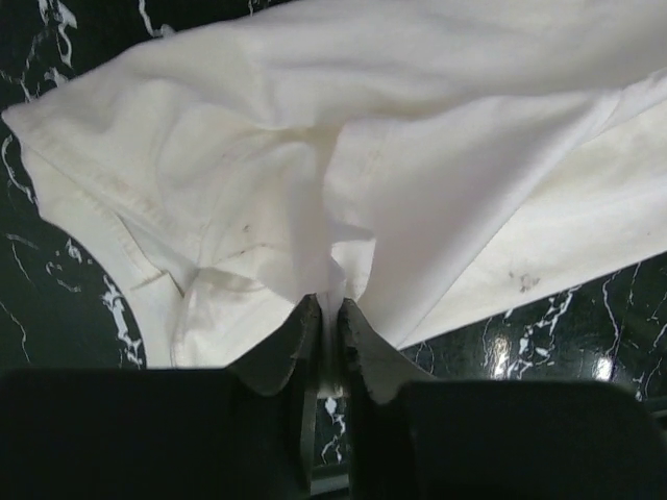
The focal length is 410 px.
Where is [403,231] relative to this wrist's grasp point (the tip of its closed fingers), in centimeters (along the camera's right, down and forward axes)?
(3.6, -3.0, 5.3)

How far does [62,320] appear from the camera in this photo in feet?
0.83

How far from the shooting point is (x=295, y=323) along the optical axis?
0.11 meters

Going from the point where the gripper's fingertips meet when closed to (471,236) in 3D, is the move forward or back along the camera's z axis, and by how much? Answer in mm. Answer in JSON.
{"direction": "forward", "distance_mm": 48}

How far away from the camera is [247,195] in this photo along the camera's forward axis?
21.5cm

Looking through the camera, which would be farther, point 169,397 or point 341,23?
point 341,23

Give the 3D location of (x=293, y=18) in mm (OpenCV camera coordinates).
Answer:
(-20, -114, 195)

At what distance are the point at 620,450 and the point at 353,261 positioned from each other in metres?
0.14

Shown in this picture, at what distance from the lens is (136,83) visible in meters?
0.20

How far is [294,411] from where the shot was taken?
0.08 metres

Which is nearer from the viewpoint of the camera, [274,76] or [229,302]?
[274,76]

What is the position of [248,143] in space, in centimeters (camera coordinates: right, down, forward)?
(-4.5, -5.8, 21.1)

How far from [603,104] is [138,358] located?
318mm

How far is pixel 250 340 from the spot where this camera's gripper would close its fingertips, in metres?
0.13

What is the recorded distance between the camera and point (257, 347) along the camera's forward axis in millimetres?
94

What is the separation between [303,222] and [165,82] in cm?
9.6

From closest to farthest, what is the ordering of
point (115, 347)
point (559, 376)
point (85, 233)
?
point (85, 233) → point (115, 347) → point (559, 376)

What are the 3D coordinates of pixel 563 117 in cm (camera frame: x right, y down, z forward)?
(11.8, -7.1, 20.8)

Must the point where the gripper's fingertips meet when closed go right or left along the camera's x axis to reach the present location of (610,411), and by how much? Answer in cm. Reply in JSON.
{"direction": "right", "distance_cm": 2.3}

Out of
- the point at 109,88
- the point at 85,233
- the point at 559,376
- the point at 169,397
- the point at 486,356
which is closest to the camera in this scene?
the point at 169,397

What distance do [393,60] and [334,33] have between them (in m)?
0.03

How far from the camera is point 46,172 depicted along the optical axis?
8.41 inches

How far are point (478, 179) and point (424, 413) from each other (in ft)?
0.62

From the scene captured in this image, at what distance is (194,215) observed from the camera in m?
0.22

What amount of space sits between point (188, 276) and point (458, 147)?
0.560 ft

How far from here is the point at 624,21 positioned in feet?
0.72
